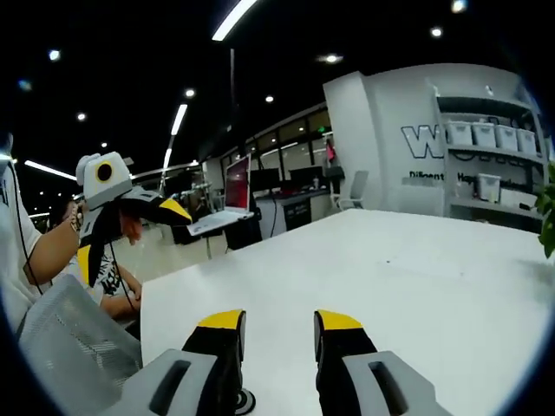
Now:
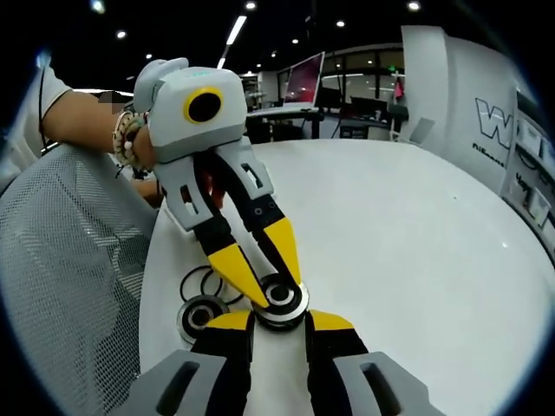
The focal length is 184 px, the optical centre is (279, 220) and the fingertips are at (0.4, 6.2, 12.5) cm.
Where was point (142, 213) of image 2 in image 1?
[127, 342]
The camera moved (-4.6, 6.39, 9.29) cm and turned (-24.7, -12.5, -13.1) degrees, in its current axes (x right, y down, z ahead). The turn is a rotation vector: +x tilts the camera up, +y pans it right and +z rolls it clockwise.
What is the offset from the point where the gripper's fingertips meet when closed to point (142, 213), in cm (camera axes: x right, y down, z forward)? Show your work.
In image 1: (127, 342)
Lens distortion: too large to triangulate
Depth by eye ≈ 22.4 cm
Right of the camera ≈ -21.0 cm
Down from the camera ≈ -1.0 cm
From the fingertips = (right, down, depth) - fingertips = (-21.0, -1.0, 22.4) - (0.4, 6.2, 12.5) = (-21.4, -7.2, 9.9) cm
Between the fingers? no
